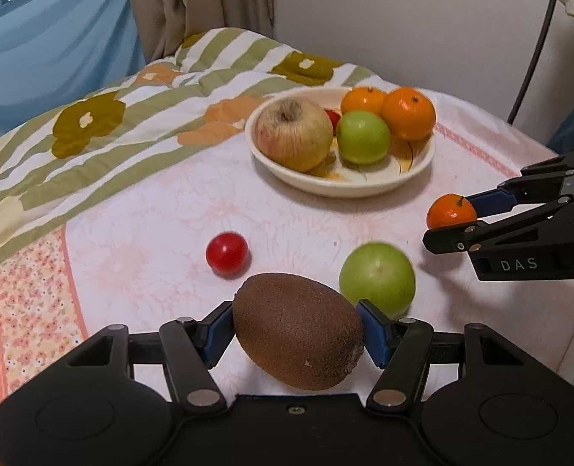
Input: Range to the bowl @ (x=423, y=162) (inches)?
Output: Maybe 10.8 inches.
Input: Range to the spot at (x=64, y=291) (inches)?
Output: Maybe 9.3 inches.
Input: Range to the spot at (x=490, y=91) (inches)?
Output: Maybe 29.7 inches.
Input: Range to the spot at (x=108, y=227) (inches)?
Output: Maybe 11.2 inches.
